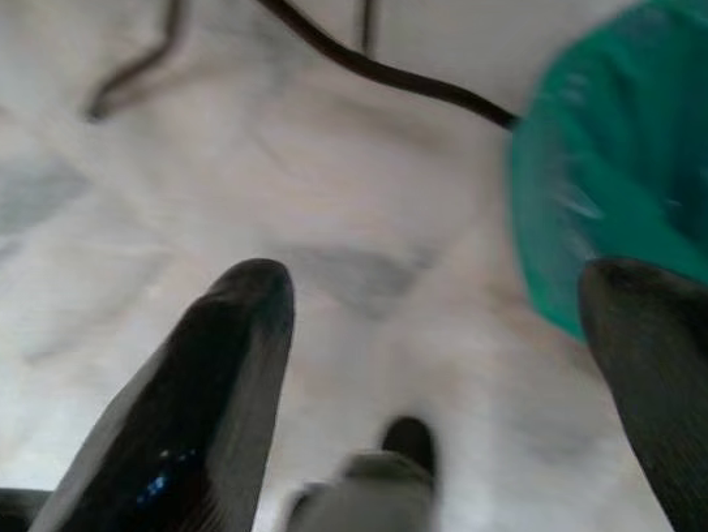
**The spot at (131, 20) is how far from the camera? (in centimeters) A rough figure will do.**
83 cm

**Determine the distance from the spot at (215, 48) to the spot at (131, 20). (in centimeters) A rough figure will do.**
16 cm

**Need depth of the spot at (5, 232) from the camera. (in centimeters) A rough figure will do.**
80 cm

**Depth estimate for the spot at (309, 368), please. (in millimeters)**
665 mm

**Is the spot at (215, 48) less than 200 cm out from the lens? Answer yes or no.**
Yes

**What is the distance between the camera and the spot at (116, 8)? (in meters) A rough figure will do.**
0.84 m

